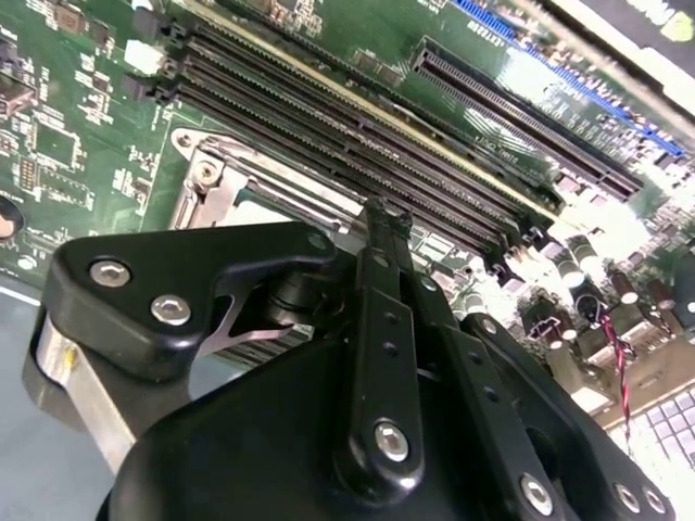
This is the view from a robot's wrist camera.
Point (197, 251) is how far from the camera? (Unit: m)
I'd estimate 0.087 metres.
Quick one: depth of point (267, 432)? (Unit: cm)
I'd estimate 6.3 centimetres.
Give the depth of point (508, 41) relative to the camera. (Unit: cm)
Around 12.9 centimetres.
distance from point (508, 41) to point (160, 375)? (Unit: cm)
Approximately 13.0 centimetres.
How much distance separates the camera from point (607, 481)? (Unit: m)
It's 0.077 metres away.
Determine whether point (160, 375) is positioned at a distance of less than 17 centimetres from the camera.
Yes.
